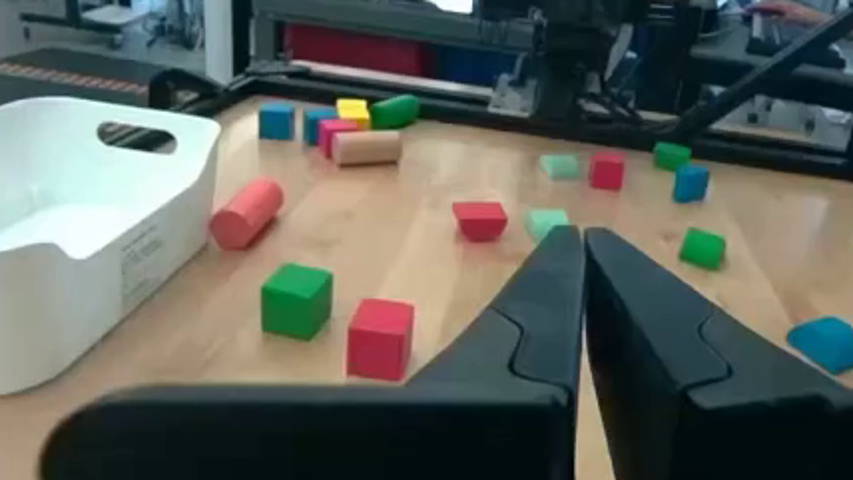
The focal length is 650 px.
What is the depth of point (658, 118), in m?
0.855
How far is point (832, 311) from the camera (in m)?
0.472
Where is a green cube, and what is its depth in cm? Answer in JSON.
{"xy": [293, 299], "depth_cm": 35.9}
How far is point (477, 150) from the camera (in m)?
0.692
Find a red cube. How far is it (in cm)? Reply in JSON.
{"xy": [381, 337], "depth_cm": 33.7}
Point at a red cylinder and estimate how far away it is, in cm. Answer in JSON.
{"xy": [246, 212], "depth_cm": 44.0}
